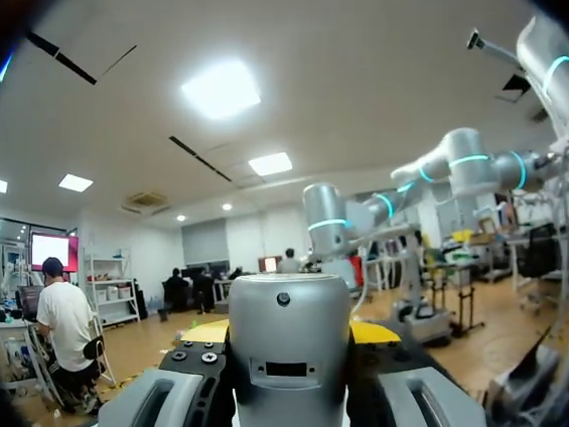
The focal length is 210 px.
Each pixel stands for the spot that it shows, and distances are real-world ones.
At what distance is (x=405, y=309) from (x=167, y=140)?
3.402 metres

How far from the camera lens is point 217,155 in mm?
2912

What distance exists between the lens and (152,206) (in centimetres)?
426.0

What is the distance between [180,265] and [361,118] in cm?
575.1

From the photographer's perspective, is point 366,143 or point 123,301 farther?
point 123,301

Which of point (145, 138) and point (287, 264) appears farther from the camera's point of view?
point (287, 264)

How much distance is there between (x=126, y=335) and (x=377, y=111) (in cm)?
518.7

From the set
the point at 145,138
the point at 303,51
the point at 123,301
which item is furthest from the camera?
the point at 123,301

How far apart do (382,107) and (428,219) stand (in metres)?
3.028

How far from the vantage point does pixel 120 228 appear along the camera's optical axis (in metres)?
3.969

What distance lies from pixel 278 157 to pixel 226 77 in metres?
1.834

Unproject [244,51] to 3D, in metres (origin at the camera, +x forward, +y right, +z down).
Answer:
(1.369, -0.345, -1.345)

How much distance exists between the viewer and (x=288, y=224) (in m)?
5.198

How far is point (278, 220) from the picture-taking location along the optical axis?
207.51 inches

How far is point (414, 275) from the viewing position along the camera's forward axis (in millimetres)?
1852

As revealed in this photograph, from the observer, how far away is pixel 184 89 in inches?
60.48

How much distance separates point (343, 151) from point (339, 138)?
456 mm

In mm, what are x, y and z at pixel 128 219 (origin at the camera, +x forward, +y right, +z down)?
(4244, -3854, 47)

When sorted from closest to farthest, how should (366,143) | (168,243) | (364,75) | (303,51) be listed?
(303,51) → (364,75) → (366,143) → (168,243)

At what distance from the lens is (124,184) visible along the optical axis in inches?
115.86

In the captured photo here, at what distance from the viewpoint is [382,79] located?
1725mm

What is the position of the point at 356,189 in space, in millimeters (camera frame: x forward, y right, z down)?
(4961, 1723, -593)

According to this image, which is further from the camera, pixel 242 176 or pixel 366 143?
pixel 242 176
